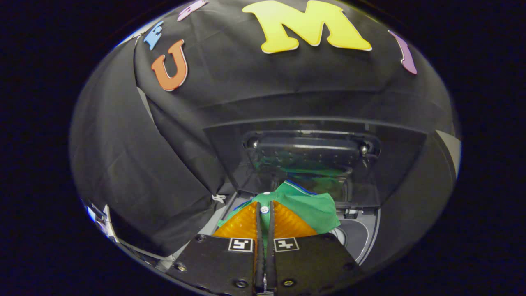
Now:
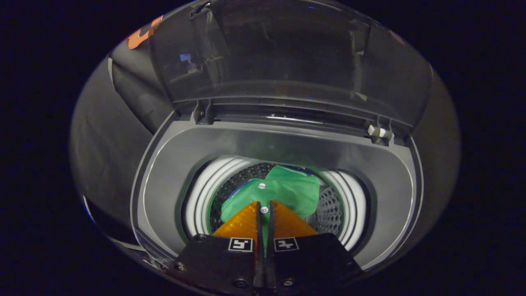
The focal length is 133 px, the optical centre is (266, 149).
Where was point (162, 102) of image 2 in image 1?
[205, 152]
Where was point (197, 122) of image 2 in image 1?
hidden
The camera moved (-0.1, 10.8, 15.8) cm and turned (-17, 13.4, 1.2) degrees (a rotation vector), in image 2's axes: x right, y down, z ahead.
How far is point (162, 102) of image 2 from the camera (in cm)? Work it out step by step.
Same point in image 1: (205, 152)
Lens distortion: too large to triangulate
Depth ~ 51.0 cm
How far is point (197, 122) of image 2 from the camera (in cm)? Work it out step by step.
Same point in image 1: hidden, so can't triangulate
Depth ~ 16.5 cm
